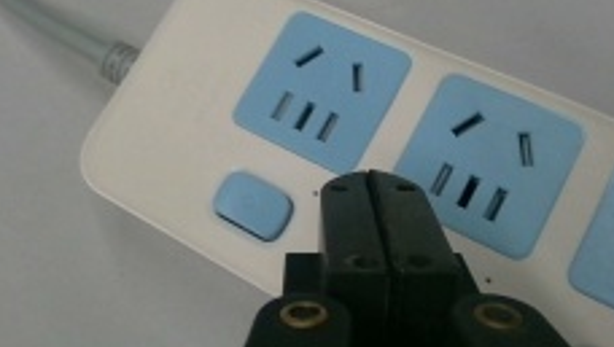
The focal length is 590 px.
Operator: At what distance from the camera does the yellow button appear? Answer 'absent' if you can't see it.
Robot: absent
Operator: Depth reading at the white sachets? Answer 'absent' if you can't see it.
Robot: absent
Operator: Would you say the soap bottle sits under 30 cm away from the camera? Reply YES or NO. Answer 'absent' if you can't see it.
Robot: absent
